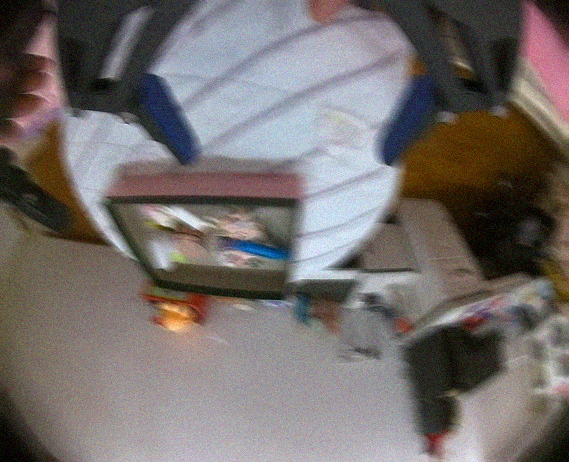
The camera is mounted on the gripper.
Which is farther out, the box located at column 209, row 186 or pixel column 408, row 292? pixel column 408, row 292
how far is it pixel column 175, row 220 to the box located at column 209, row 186 about 10.3cm
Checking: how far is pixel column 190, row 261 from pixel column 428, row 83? about 45.3cm
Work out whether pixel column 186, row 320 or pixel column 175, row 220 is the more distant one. pixel column 186, row 320
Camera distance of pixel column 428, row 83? about 5.4cm
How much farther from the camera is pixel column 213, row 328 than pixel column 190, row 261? about 57.8cm
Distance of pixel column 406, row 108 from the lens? about 7.3cm
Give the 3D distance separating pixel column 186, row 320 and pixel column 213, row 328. about 17.5cm
